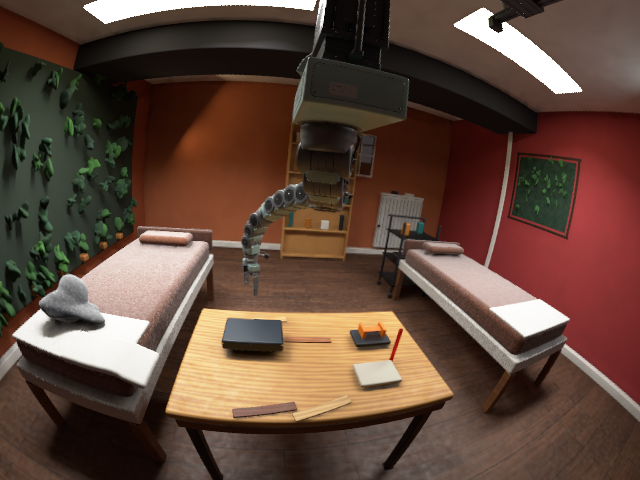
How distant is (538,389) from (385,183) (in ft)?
13.420

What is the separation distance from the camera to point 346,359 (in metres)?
1.036

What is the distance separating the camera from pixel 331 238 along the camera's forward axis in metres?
4.378

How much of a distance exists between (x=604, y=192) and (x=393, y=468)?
134.50 inches

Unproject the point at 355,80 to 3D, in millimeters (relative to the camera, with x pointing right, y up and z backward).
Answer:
(64, 287, -400)

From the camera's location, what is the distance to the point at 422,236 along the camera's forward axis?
3226mm

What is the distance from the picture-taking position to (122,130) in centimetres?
273.4

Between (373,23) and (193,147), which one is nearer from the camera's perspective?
(373,23)

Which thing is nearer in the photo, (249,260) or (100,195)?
(249,260)

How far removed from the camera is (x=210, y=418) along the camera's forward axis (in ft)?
2.130

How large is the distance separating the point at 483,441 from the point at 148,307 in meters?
2.378

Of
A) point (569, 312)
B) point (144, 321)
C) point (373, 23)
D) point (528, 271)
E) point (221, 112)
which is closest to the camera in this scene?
point (373, 23)

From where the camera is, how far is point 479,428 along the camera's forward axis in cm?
127.8

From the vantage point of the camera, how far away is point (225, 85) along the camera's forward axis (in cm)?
365.8

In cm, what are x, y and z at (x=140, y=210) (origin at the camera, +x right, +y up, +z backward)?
(-323.7, 53.2, -385.2)

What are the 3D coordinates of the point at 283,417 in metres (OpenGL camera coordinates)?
(-0.121, -0.589, -0.710)

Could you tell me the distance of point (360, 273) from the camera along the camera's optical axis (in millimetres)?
3991

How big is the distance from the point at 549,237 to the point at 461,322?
2.045 m

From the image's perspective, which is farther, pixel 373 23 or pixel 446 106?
pixel 446 106

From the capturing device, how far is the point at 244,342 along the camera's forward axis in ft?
3.163

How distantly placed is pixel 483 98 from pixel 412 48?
105.8cm

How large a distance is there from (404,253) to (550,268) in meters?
2.091

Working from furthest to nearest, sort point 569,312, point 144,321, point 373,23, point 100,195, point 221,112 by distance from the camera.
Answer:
point 221,112 → point 100,195 → point 569,312 → point 144,321 → point 373,23
